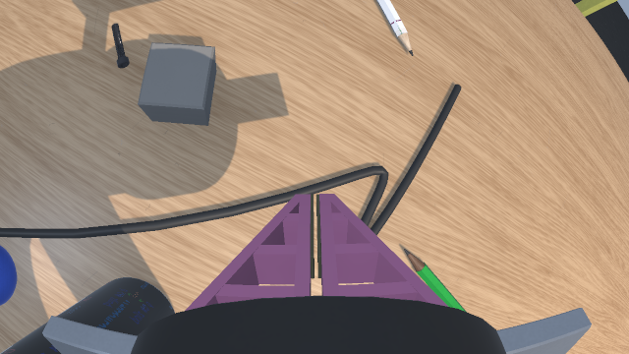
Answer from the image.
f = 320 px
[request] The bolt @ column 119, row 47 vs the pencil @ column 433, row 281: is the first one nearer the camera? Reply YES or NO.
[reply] YES
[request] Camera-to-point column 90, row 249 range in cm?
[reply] 14.9 centimetres
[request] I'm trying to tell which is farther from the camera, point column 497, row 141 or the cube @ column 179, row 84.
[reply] Point column 497, row 141
